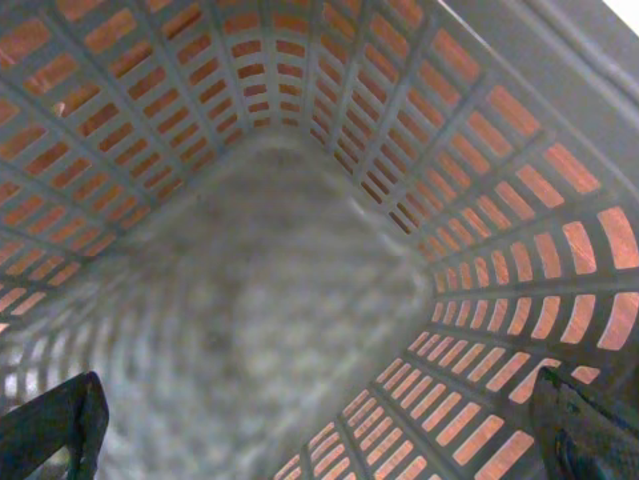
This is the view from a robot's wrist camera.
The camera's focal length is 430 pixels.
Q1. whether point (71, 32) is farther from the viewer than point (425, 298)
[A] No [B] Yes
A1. A

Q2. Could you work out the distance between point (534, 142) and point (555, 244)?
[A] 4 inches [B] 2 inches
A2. B

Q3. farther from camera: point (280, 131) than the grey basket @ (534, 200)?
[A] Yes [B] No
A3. A

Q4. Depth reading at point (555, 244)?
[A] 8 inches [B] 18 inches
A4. A

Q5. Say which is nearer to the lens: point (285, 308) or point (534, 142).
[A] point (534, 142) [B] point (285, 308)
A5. A

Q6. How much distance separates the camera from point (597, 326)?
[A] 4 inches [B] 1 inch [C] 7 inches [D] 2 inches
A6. C

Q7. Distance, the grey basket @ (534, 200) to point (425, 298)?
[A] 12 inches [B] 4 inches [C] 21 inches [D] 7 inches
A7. D

